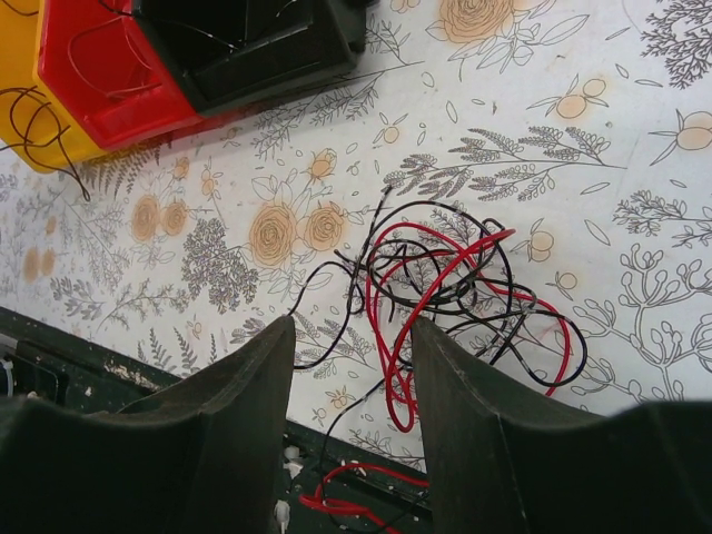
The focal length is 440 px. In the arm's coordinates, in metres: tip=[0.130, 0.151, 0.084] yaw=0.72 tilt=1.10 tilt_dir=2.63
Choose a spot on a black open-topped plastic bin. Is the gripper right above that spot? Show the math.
Black open-topped plastic bin: at (307, 45)
Where the gripper would land: (439, 328)
Gap right in the image ≈ -0.050 m
Gap up in the image ≈ 0.143 m
Image right, in the arm's axes = (cos(yaw), sin(yaw)) = (cos(0.72), sin(0.72)) = (0.752, 0.659)
Image up, in the arm's axes = (-sin(yaw), cos(yaw)) = (-0.659, 0.752)
Move = gap right × image right + gap up × image up = -0.050 × (0.752, 0.659) + 0.143 × (-0.659, 0.752) = (-0.132, 0.075) m
Goal = tip + move = (0.130, 0.151) + (-0.132, 0.075) = (-0.002, 0.226) m
Length of the move = √((-0.132)² + 0.075²) = 0.152 m
Lined up (within 0.02 m)? 0.152 ≥ 0.02, so no
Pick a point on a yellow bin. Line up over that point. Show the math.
Yellow bin: at (23, 116)
Where the gripper would land: (439, 328)
Gap right in the image ≈ -0.380 m
Gap up in the image ≈ 0.192 m
Image right, in the arm's axes = (cos(yaw), sin(yaw)) = (cos(0.72), sin(0.72)) = (0.752, 0.659)
Image up, in the arm's axes = (-sin(yaw), cos(yaw)) = (-0.659, 0.752)
Move = gap right × image right + gap up × image up = -0.380 × (0.752, 0.659) + 0.192 × (-0.659, 0.752) = (-0.412, -0.106) m
Goal = tip + move = (0.130, 0.151) + (-0.412, -0.106) = (-0.282, 0.045) m
Length of the move = √((-0.412)² + (-0.106)²) = 0.425 m
Lined up before moving (within 0.02 m)? 0.425 ≥ 0.02, so no
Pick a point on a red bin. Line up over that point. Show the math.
Red bin: at (97, 63)
Where the gripper would land: (439, 328)
Gap right in the image ≈ -0.258 m
Gap up in the image ≈ 0.203 m
Image right, in the arm's axes = (cos(yaw), sin(yaw)) = (cos(0.72), sin(0.72)) = (0.752, 0.659)
Image up, in the arm's axes = (-sin(yaw), cos(yaw)) = (-0.659, 0.752)
Move = gap right × image right + gap up × image up = -0.258 × (0.752, 0.659) + 0.203 × (-0.659, 0.752) = (-0.328, -0.017) m
Goal = tip + move = (0.130, 0.151) + (-0.328, -0.017) = (-0.198, 0.134) m
Length of the move = √((-0.328)² + (-0.017)²) = 0.328 m
Lined up before moving (within 0.02 m)? 0.328 ≥ 0.02, so no
